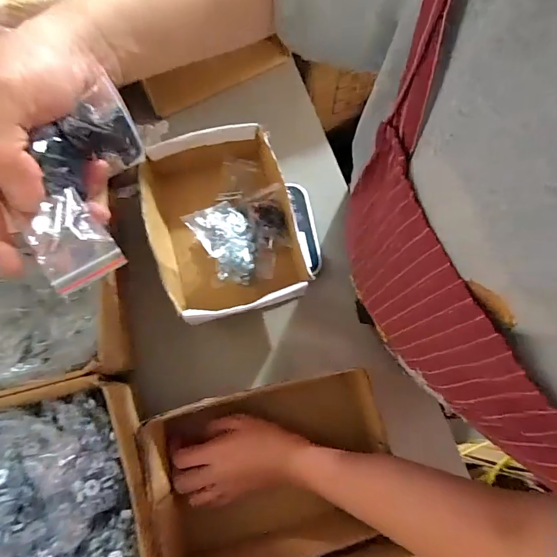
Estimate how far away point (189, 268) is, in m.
0.462
